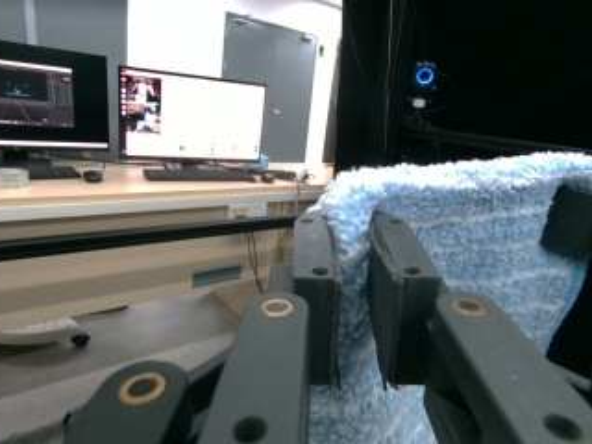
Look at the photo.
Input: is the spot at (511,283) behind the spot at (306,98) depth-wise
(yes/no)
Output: No
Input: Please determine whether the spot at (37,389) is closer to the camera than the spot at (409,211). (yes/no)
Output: No
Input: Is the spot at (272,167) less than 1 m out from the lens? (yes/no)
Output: No
